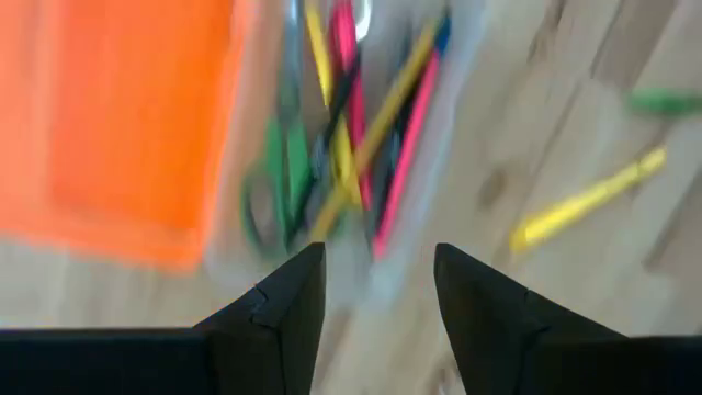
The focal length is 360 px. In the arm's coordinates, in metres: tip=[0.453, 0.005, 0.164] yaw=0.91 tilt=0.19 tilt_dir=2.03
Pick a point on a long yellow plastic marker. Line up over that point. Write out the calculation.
Long yellow plastic marker: at (546, 223)
Spot straight below the gripper: (351, 191)
Gap right in the picture ~ 0.153 m
Gap up in the picture ~ -0.029 m
Picture right, in the arm's axes = (cos(yaw), sin(yaw)) = (cos(0.91), sin(0.91)) = (0.614, 0.790)
Picture up, in the arm's axes = (-sin(yaw), cos(yaw)) = (-0.790, 0.614)
Move = gap right * picture right + gap up * picture up = 0.153 * (0.614, 0.790) + (-0.029) * (-0.790, 0.614) = (0.117, 0.103) m
Goal = tip + move = (0.453, 0.005) + (0.117, 0.103) = (0.570, 0.108) m
Distance to move = sqrt(0.117**2 + 0.103**2) = 0.156 m
Lined up before moving (within 0.02 m)? 0.156 >= 0.02, so no
